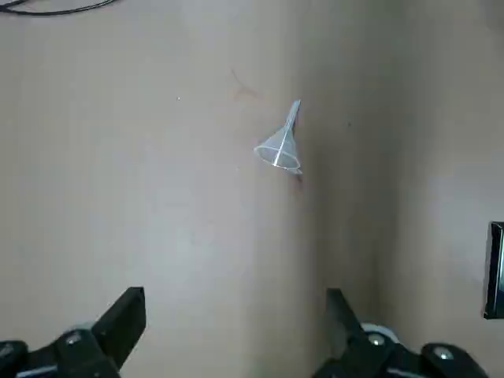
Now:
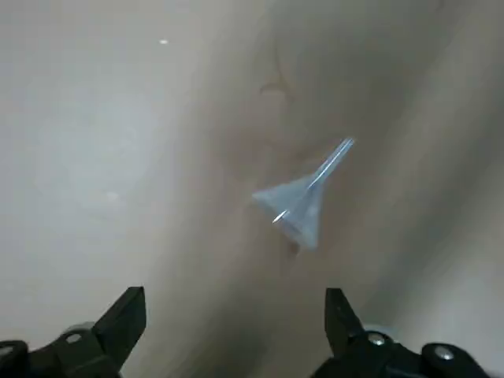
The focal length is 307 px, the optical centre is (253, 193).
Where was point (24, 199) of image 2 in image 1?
[125, 217]
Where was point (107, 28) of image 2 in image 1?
[143, 106]
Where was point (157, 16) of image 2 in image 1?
[165, 90]
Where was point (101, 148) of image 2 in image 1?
[158, 171]
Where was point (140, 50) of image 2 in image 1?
[162, 110]
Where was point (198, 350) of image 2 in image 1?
[258, 290]
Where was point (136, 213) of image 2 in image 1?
[188, 203]
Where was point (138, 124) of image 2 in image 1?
[173, 150]
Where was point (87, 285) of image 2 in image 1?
[173, 262]
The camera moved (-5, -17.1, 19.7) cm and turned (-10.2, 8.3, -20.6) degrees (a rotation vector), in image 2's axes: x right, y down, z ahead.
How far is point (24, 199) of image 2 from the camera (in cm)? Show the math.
Match in image 1: (125, 217)
Lens distortion: small
Without the rotation = (125, 217) rotated by (10.2, -8.3, 20.6) degrees = (77, 103)
Disparity in y = 103 − 199 = -96 px
Pixels from centre = 103 − 193 = -90 px
Depth = (focal length × move down − pixels from centre × move ahead) ÷ disparity = (307 × (-17.1) − (-90) × 19.7) ÷ (-96) = (-5249.7 − (-1773)) ÷ (-96) = -3476.7 ÷ (-96) = 36.2 cm
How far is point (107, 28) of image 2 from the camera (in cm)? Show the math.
Match in image 1: (143, 106)
Lens distortion: small
Without the rotation = (143, 106) rotated by (10.2, -8.3, 20.6) degrees = (134, -11)
Disparity in y = -11 − 28 = -39 px
Pixels from centre = -11 − 193 = -204 px
Depth = (focal length × move down − pixels from centre × move ahead) ÷ disparity = (307 × (-17.1) − (-204) × 19.7) ÷ (-39) = (-5249.7 − (-4018.8)) ÷ (-39) = -1230.9 ÷ (-39) = 31.6 cm
